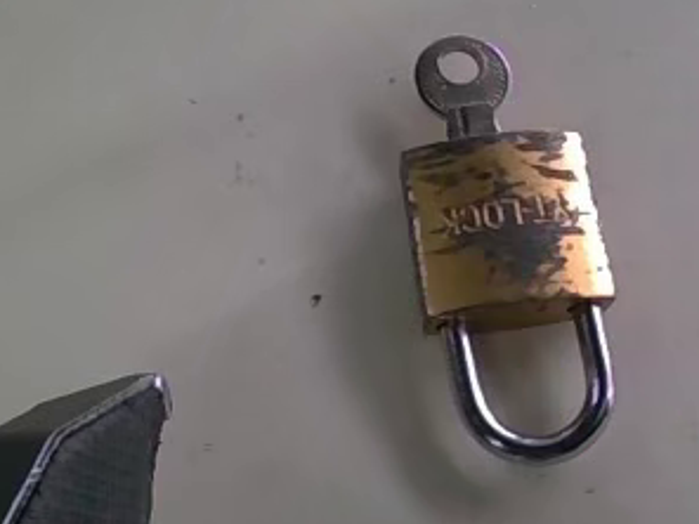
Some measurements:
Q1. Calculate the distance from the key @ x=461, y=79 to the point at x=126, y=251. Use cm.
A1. Straight line: 5.2cm.

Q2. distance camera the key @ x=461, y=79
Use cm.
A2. Looks like 13.2cm.

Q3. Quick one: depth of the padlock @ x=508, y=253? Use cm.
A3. 11.3cm or so.

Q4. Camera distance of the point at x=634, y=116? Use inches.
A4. The camera is 5.2in from the point at x=634, y=116.

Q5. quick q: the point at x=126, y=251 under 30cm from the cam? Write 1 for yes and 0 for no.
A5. 1

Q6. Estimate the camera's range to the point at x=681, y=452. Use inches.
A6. Maybe 4.4in.

